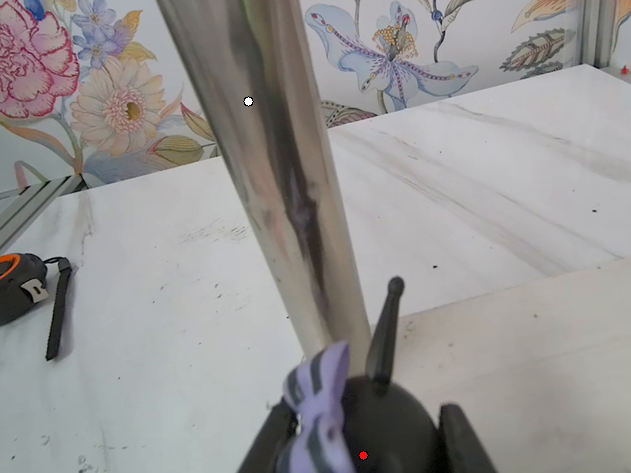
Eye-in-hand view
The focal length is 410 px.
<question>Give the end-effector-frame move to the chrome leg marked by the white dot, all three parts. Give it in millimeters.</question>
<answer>25 left, 63 up, 32 forward</answer>
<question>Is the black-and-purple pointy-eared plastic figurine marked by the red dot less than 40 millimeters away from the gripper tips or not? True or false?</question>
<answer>true</answer>
